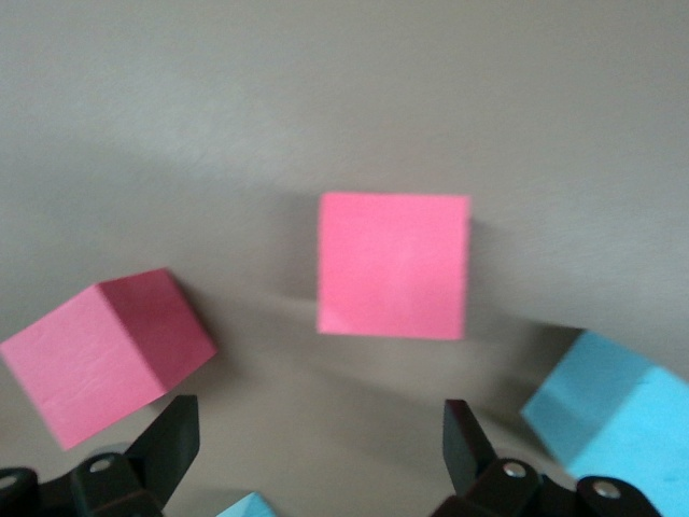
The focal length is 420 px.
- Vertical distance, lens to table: 23.1 cm
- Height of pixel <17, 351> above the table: 6.2 cm
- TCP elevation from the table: 7.6 cm
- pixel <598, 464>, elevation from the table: 5.6 cm
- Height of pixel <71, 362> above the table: 6.2 cm
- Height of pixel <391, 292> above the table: 6.5 cm
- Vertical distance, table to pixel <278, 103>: 0.0 cm
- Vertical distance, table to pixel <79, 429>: 6.3 cm
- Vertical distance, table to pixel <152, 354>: 5.3 cm
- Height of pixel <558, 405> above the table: 2.2 cm
